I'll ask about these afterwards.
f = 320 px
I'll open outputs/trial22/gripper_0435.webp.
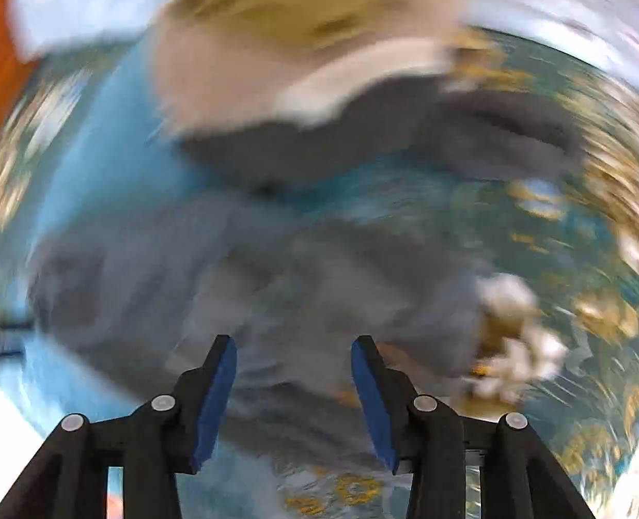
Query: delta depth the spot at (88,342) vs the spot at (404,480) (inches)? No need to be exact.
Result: 2 inches
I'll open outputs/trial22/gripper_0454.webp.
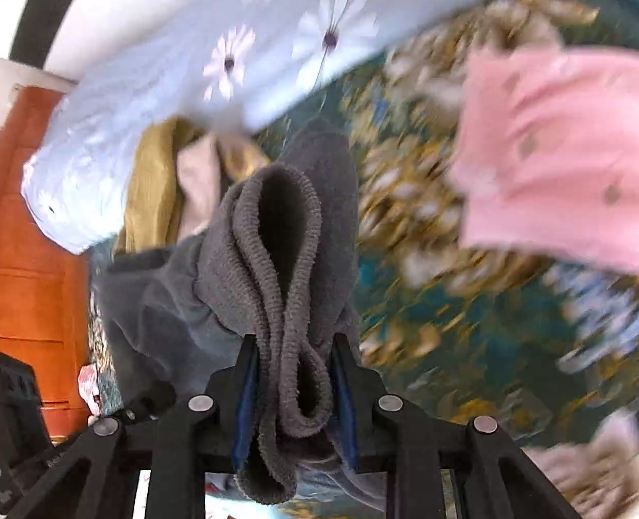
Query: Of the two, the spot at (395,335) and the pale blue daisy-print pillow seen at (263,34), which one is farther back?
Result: the pale blue daisy-print pillow seen at (263,34)
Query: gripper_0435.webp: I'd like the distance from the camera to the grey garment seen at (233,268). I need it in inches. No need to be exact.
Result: 11 inches
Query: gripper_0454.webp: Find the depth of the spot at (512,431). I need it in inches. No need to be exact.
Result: 9 inches
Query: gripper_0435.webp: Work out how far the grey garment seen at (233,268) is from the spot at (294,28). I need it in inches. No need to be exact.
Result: 9 inches
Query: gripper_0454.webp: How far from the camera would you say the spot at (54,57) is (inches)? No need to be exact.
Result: 40 inches
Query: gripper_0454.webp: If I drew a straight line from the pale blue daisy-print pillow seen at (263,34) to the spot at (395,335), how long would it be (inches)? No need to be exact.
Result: 23 inches
